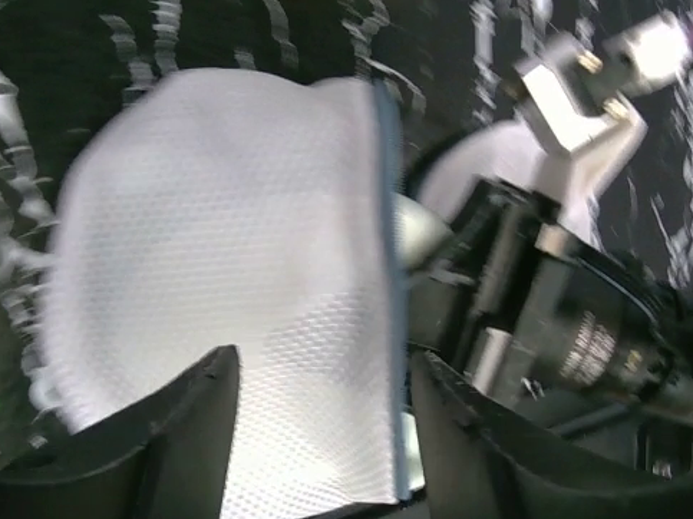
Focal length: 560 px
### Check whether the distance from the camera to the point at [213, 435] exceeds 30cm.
No

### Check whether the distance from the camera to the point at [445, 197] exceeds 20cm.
Yes

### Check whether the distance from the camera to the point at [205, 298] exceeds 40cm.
No

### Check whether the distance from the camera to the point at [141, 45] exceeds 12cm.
Yes

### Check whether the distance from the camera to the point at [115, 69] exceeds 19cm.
Yes

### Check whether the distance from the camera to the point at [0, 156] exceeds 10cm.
Yes

